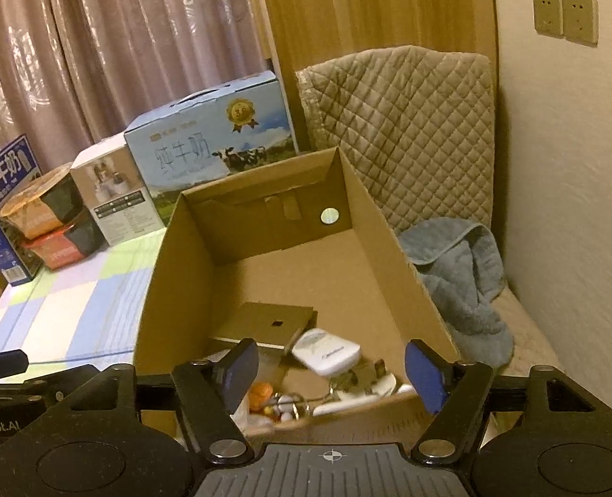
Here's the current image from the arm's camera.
farther from camera: pixel [101, 166] than pixel [128, 388]? True or false?
True
What's the camera depth reading for pixel [287, 384]? Report lengths in centimetres.
About 33 cm
If you measured from the camera, would pixel [374, 179] or pixel [61, 128] be closer?
Pixel [374, 179]
Between pixel [316, 388] and pixel [450, 130], which is nearer the lens?
Pixel [316, 388]
how far is pixel [128, 388] from pixel [61, 128] in real life
Report lengths in centimetres.
About 180 cm
